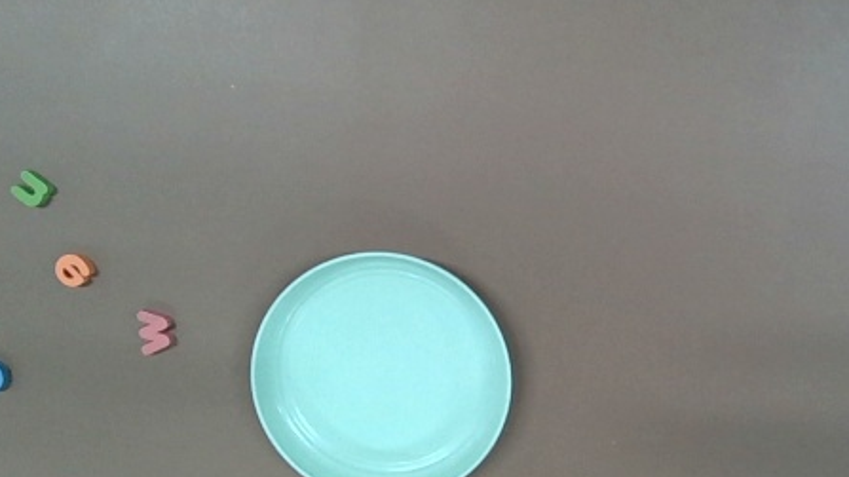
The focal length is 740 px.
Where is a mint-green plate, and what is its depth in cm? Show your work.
Pixel: (378, 360)
Edge pixels: (251, 378), (509, 378)
Apparent size = 509 − 251 = 258 px
True size ≈ 19.8 cm
Depth = focal length × true size / apparent size = 740 × 19.8 / 258 = 56.8 cm
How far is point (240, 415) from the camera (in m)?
0.59
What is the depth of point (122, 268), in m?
0.58
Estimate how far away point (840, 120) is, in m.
0.54
